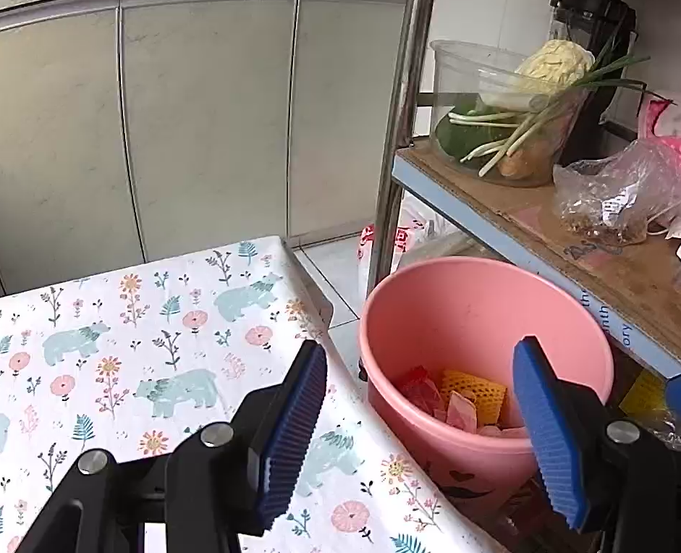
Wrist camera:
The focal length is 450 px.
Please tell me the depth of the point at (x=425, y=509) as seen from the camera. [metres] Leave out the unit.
0.240
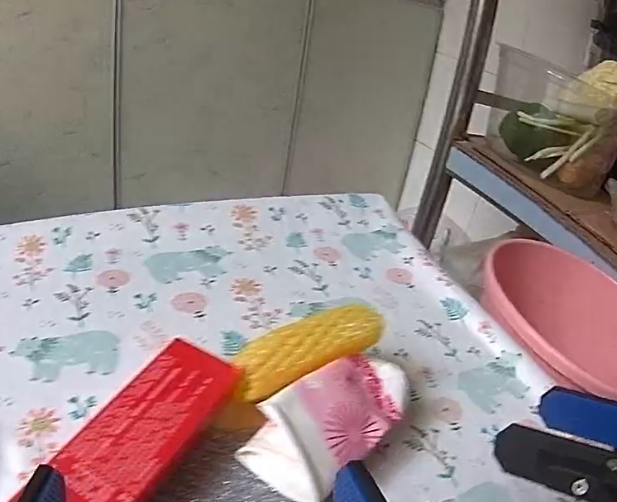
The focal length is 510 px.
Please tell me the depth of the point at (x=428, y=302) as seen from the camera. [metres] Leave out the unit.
0.392
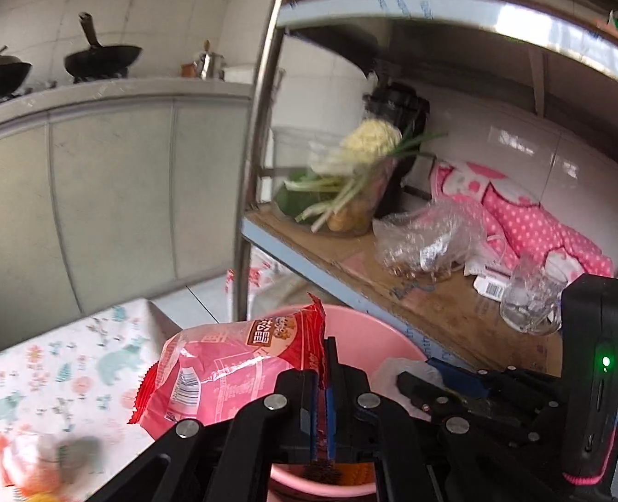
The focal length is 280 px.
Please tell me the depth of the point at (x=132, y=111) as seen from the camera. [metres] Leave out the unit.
0.620
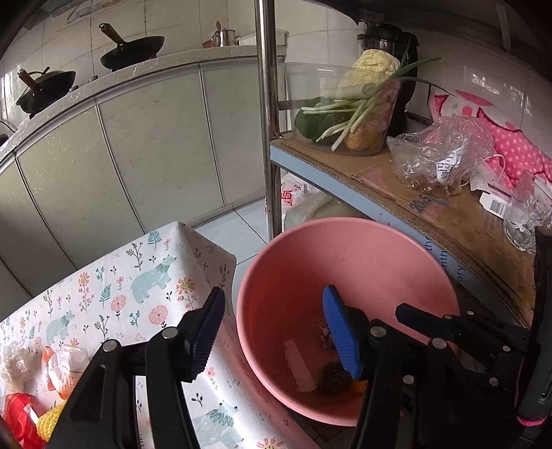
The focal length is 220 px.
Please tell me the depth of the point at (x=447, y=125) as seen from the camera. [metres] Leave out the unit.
0.198
